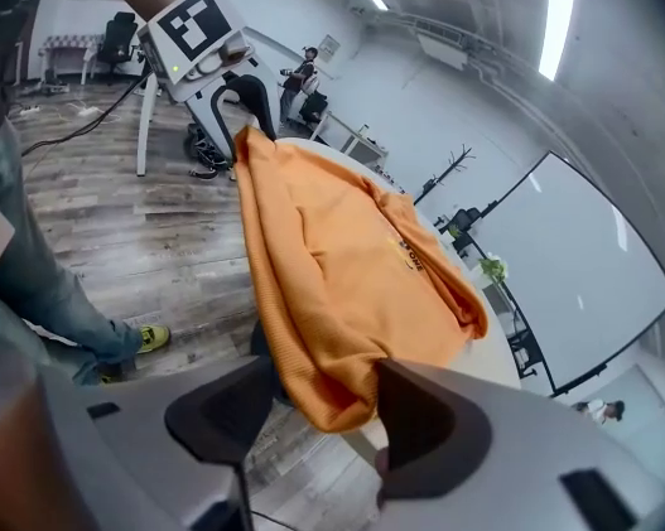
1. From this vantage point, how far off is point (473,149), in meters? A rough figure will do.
About 2.37 meters
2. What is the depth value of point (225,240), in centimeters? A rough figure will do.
About 102 centimeters
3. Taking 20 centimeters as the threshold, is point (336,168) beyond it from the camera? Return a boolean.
True
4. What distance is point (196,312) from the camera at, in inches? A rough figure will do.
About 28 inches
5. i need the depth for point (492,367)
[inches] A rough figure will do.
About 12 inches
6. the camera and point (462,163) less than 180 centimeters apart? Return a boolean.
False
